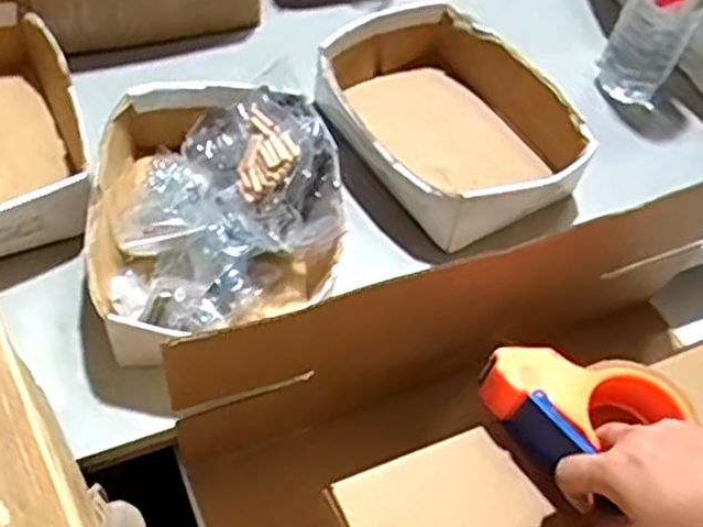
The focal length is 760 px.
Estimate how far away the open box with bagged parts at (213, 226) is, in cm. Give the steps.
Opposite edges: (155, 88), (155, 365)
Real span ≈ 22.9 cm
Apparent span = 365 − 88 = 277 px
Depth = focal length × real span / apparent span = 760 × 22.9 / 277 = 62.8 cm
